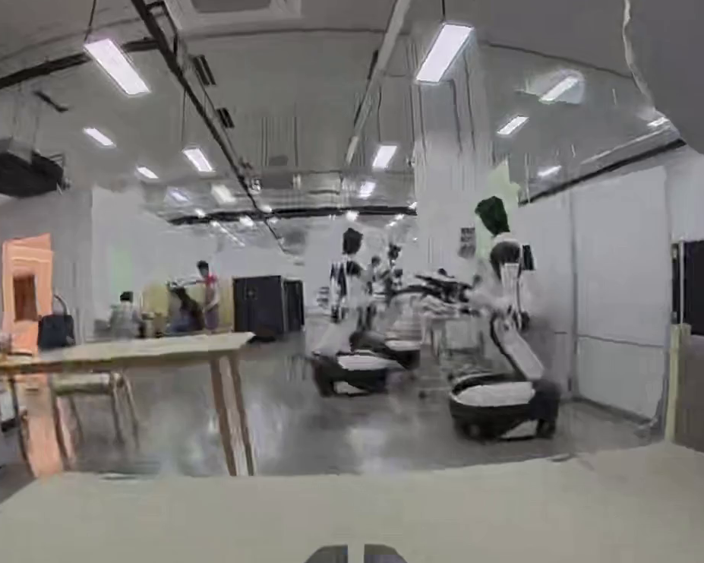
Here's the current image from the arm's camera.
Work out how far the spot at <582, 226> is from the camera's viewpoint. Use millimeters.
Around 3196 millimeters.
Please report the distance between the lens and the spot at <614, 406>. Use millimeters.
Looks like 2773 millimeters.
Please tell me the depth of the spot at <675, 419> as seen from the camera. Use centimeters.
The depth is 107 centimeters.
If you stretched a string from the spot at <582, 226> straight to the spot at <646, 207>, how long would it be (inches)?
About 28 inches apart.
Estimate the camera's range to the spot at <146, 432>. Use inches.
Approximately 118 inches.
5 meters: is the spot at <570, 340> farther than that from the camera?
no
